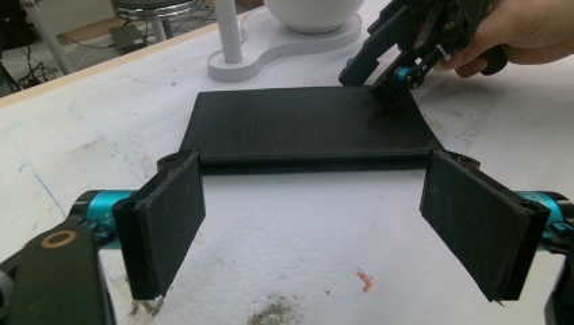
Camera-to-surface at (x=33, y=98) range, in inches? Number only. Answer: 12.0
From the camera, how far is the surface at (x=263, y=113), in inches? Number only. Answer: 9.6
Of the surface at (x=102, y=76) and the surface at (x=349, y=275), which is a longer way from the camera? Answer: surface at (x=102, y=76)
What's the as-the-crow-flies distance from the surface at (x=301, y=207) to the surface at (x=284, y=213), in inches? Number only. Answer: 0.5
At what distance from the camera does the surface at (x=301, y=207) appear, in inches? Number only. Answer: 7.6
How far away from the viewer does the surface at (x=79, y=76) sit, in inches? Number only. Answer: 13.8
